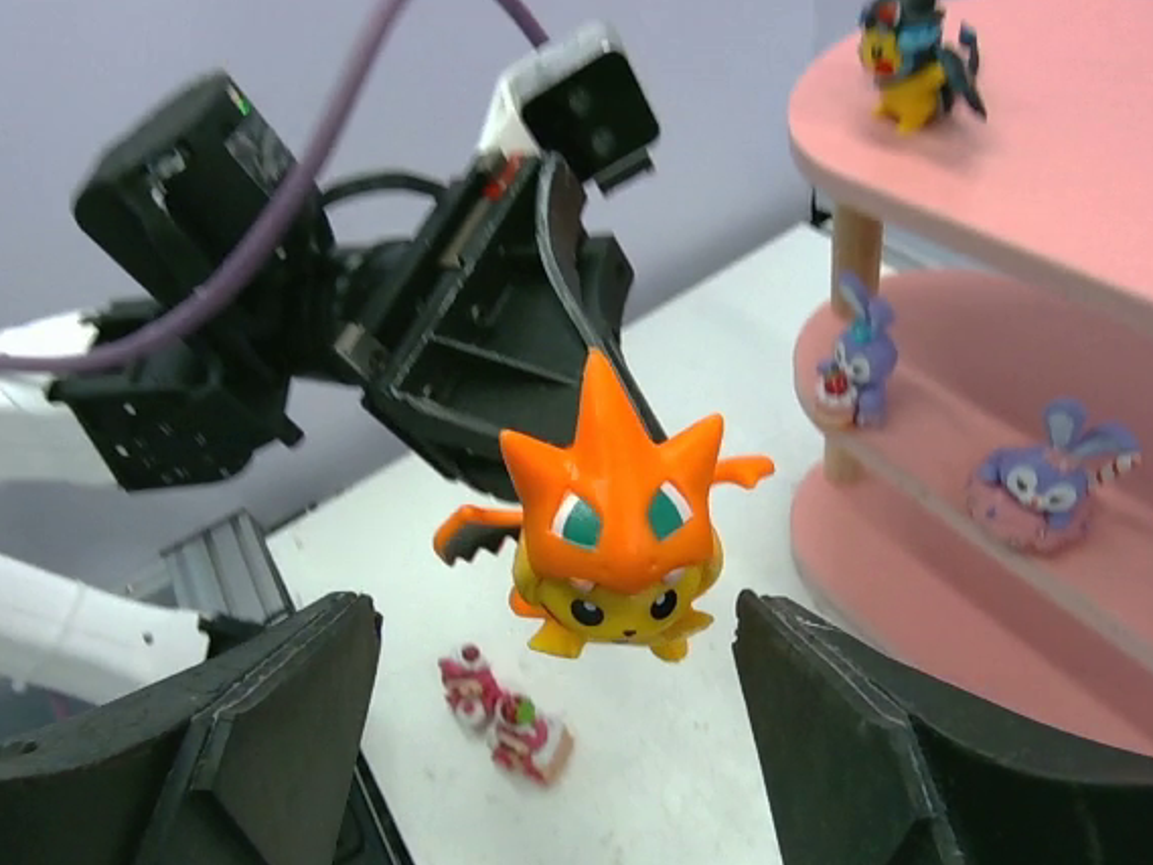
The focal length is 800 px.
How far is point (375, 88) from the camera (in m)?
0.656
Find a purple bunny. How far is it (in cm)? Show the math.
Pixel: (1052, 479)
Opposite edges: (1017, 502), (1099, 425)
Span in the image = √((1099 - 1017)² + (502 - 425)²) = 112 px
True span ≈ 4.8 cm
Depth = focal length · true span / span in the image = 800 · 4.8 / 112 = 34.3 cm
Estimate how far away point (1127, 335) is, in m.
0.461
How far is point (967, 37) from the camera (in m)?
0.373
